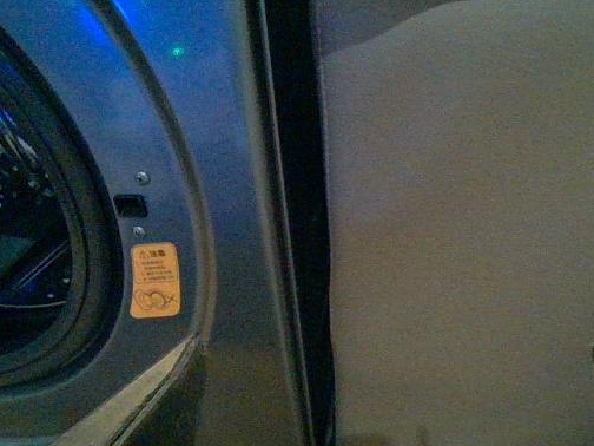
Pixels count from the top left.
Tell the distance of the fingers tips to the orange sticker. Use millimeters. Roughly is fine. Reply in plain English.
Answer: roughly 256 mm
